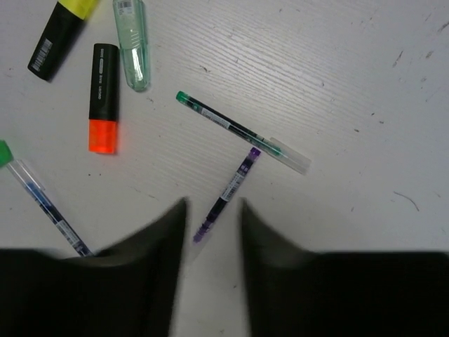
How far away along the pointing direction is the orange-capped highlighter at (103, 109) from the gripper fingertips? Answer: 133 mm
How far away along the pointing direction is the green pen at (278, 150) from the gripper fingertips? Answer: 99 mm
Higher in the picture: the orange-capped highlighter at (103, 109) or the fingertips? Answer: the orange-capped highlighter at (103, 109)
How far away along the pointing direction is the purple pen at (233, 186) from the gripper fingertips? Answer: 76 mm
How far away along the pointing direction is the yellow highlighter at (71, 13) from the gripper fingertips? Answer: 196 mm
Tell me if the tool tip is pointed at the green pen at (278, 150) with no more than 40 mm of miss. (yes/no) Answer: no
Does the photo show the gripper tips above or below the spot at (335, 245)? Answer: above
